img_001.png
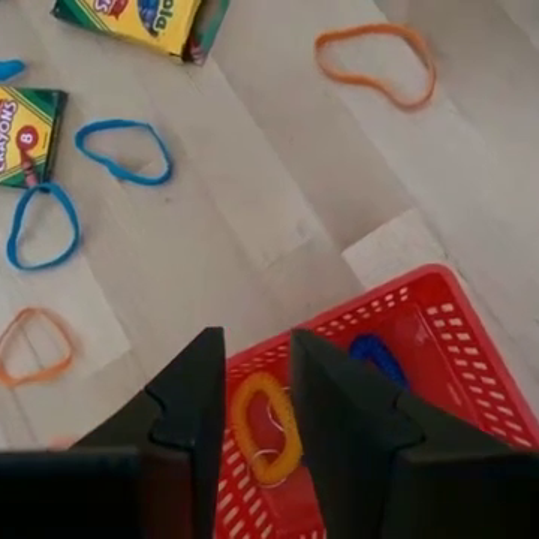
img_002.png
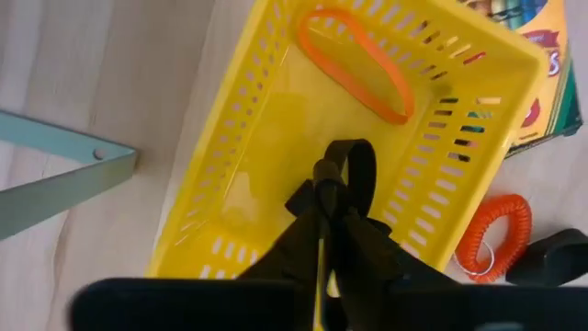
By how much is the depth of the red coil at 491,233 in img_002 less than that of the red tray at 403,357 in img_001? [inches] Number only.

3.1

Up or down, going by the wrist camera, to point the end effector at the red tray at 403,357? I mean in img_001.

down

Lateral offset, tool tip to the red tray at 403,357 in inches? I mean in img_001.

right by 3.5

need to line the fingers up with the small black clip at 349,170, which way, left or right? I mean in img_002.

right

